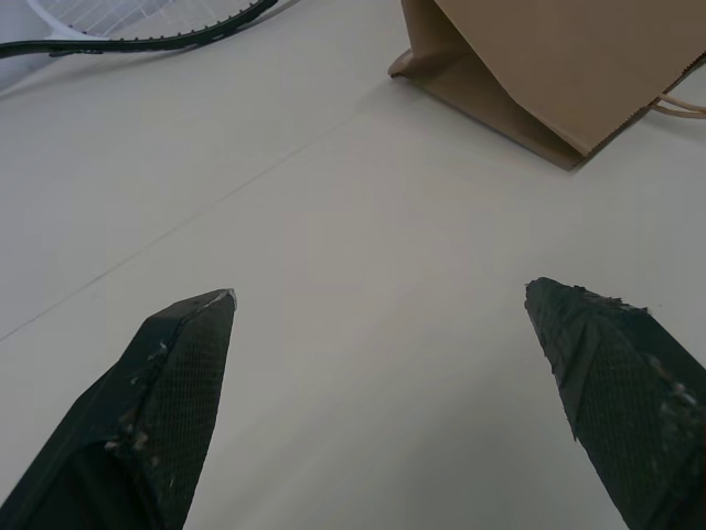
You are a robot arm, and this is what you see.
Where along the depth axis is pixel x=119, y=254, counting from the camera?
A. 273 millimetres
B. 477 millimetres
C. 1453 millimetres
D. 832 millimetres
A. 273 millimetres
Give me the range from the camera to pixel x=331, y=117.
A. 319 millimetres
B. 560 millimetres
A. 319 millimetres
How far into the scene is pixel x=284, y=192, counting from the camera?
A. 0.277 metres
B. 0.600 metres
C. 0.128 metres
A. 0.277 metres
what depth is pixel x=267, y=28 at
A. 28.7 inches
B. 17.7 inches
B. 17.7 inches
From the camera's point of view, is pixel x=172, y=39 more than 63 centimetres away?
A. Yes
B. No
B. No
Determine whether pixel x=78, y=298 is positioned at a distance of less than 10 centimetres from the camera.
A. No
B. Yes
A. No
